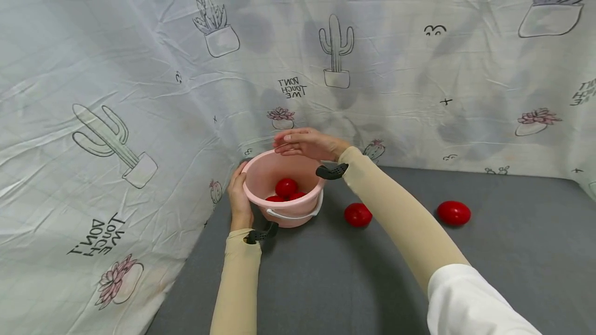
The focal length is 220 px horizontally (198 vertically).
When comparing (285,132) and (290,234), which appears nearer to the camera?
(285,132)

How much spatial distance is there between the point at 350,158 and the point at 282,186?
0.24 meters

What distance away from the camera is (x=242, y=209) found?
0.44m

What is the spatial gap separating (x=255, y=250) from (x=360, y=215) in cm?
26.0

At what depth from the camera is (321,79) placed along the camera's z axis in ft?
1.71

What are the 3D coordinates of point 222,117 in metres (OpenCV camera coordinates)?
(-0.218, -0.154, 0.602)

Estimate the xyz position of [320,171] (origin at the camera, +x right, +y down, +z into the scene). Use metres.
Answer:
(0.039, 0.009, 0.440)

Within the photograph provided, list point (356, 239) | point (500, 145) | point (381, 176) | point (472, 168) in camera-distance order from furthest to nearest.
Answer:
point (472, 168) → point (500, 145) → point (356, 239) → point (381, 176)

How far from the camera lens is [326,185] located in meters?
0.64

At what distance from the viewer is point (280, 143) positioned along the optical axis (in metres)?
0.49

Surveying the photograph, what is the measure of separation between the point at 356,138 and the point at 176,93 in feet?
1.53

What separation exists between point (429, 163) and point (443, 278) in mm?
507

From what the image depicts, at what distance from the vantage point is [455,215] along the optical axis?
1.688 feet

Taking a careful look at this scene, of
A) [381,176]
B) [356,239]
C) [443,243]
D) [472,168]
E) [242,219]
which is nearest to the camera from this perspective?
[443,243]

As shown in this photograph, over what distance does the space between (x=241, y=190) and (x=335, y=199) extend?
27.3 cm

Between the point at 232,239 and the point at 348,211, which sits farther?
the point at 348,211

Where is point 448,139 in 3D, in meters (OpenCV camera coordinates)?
(0.403, -0.085, 0.595)

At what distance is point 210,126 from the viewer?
1.801 ft

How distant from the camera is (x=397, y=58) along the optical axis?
1.487 ft

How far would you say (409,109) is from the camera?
537 millimetres

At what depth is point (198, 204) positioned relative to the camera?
540 mm

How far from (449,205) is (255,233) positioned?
469mm

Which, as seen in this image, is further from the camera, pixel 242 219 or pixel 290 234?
pixel 290 234
